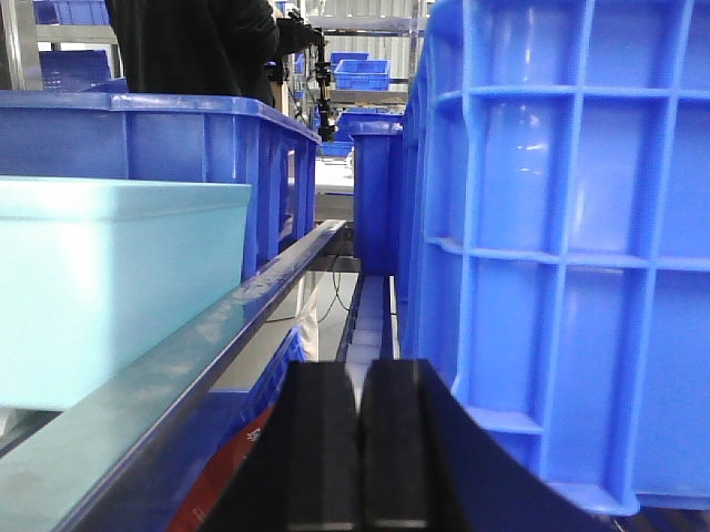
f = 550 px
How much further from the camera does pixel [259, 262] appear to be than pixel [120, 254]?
About 27.5 cm.
